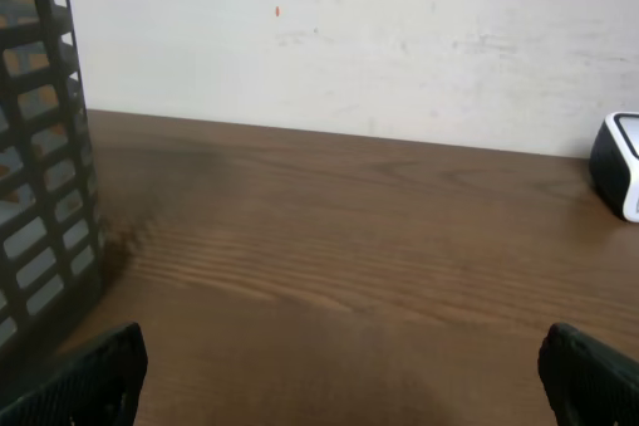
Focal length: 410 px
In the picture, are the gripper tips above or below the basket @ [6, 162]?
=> below
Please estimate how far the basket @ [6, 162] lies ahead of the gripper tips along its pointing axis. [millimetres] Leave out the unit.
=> 121
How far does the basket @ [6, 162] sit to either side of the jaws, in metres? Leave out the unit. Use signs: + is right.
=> -0.169
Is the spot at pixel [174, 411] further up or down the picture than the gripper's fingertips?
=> down
